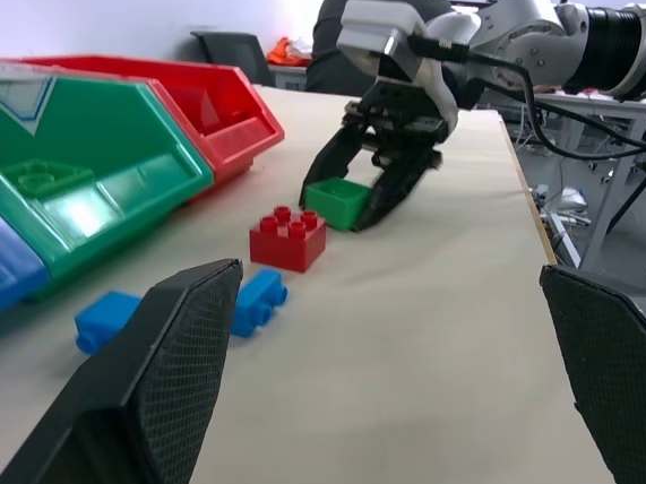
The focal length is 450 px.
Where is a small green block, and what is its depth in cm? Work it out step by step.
Location: (337, 199)
Opposite edges: (306, 192), (361, 211)
Apparent size = √((361 - 306)² + (211 - 192)²) = 58 px
True size ≈ 3.9 cm
Depth = focal length · true size / apparent size = 450 · 3.9 / 58 = 30.3 cm
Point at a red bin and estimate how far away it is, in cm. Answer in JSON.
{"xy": [232, 112], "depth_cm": 38.8}
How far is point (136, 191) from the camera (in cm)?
22.8
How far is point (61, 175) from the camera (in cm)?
22.1
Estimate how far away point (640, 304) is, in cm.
7.1
